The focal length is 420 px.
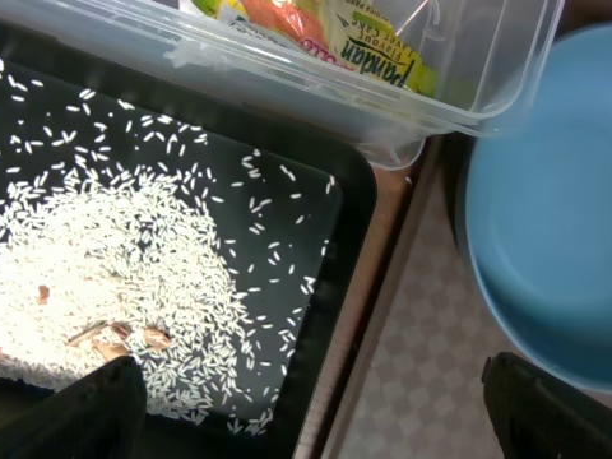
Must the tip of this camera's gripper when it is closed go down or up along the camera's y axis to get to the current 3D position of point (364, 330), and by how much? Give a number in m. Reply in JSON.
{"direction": "down", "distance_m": 0.029}

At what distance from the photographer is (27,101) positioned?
0.230m

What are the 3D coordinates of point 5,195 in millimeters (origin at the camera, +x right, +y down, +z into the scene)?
(-166, -19, 229)

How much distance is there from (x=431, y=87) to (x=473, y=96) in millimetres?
51

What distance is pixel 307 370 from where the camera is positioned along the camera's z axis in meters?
0.240

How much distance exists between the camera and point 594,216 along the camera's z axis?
10.58 inches

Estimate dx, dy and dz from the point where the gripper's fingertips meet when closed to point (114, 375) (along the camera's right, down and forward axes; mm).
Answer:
(-41, -3, -7)

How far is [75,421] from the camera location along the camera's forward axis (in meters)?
0.073

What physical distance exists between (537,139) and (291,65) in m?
0.193

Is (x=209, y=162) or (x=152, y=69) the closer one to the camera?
(x=152, y=69)

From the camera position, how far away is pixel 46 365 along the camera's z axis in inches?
9.10

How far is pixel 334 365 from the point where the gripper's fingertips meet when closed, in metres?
0.166

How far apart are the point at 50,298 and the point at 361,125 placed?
0.196 meters

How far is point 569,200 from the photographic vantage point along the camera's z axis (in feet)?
0.877

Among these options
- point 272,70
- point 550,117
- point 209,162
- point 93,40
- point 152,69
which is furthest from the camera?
point 550,117

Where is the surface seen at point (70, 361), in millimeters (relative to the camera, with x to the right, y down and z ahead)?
(-132, 74, 232)

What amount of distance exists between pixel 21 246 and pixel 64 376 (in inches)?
3.01

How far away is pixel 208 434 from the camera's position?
0.244 meters

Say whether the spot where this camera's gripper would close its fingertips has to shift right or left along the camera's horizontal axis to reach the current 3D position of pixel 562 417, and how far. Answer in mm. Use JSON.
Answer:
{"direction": "right", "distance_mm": 41}

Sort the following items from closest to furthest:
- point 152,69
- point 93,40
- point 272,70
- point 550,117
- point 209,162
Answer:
point 272,70 → point 93,40 → point 152,69 → point 209,162 → point 550,117

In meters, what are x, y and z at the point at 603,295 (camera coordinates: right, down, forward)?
(0.200, 0.044, 0.273)

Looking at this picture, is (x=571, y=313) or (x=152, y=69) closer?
(x=152, y=69)

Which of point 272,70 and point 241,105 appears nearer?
point 272,70

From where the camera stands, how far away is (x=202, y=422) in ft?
0.797

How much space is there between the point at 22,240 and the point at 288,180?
0.152m

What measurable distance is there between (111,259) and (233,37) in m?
0.148

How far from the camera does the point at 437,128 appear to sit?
0.168 meters
